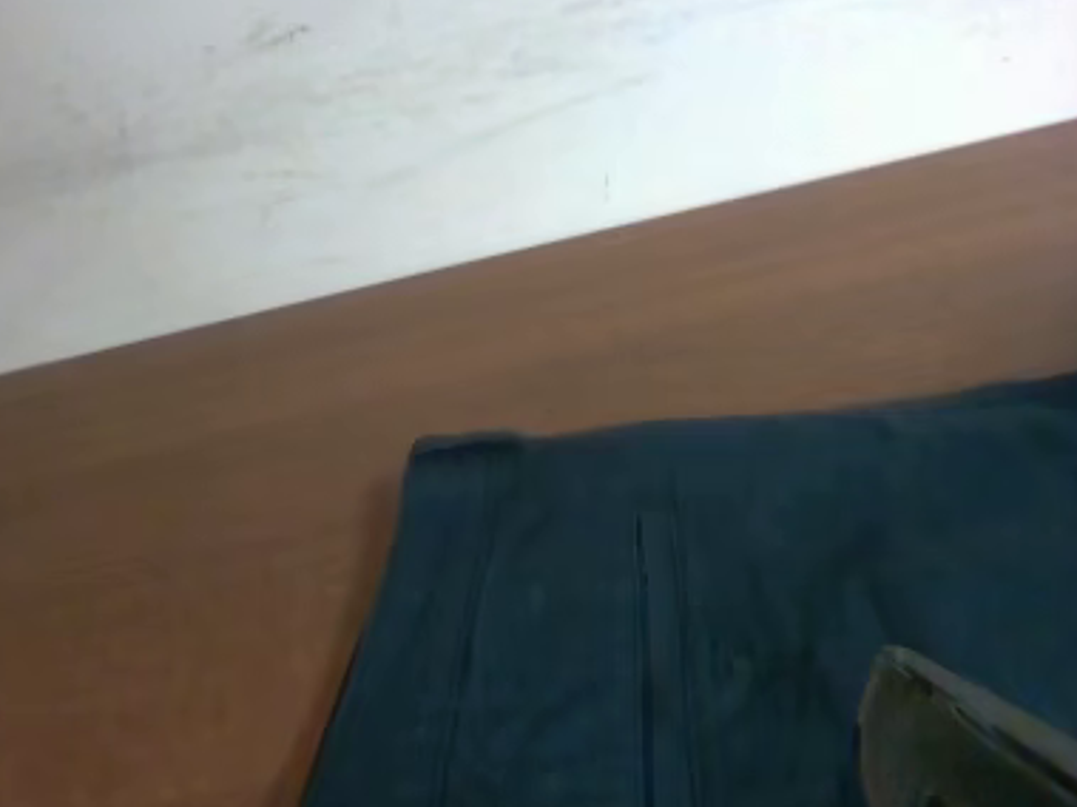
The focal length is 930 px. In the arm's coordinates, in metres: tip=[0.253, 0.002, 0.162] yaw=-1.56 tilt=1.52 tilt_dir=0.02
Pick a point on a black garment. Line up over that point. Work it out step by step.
Black garment: pixel (657, 578)
Spot straight below the gripper: below the picture
Offset right in the picture ≈ 0.053 m
Offset up in the picture ≈ 0.194 m
Picture right, in the arm's axes = (cos(yaw), sin(yaw)) = (cos(-1.56), sin(-1.56)) = (0.011, -1.000)
Picture up, in the arm's axes = (-sin(yaw), cos(yaw)) = (1.000, 0.011)
Move = offset right × picture right + offset up × picture up = 0.053 × (0.011, -1.000) + 0.194 × (1.000, 0.011) = (0.195, -0.051) m
Target = tip + move = (0.253, 0.002) + (0.195, -0.051) = (0.448, -0.049) m
Distance to move = √(0.195² + (-0.051)²) = 0.202 m
Lined up before moving (within 0.02 m)? 0.202 ≥ 0.02, so no
